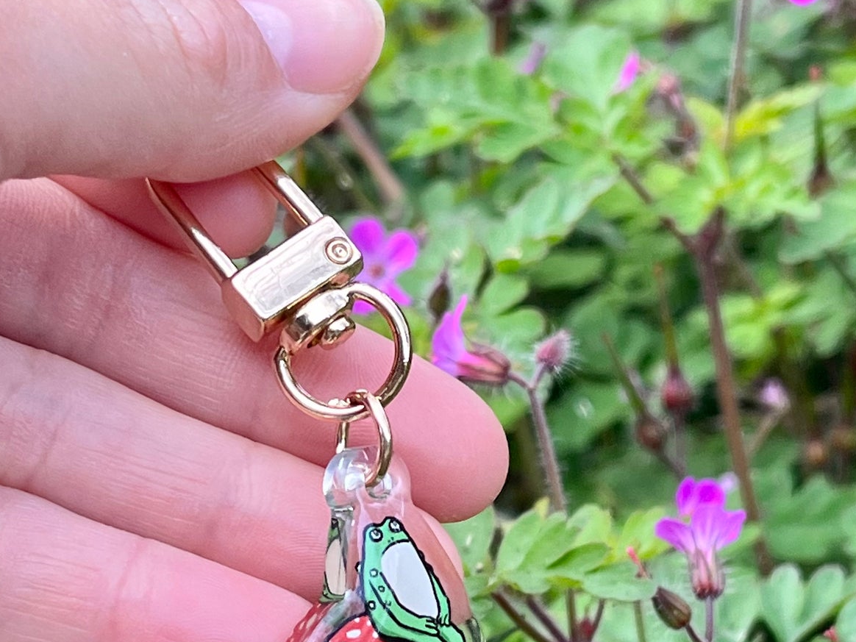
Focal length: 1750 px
The gold clasp @ [302, 298] is at a depth of 8 inches.
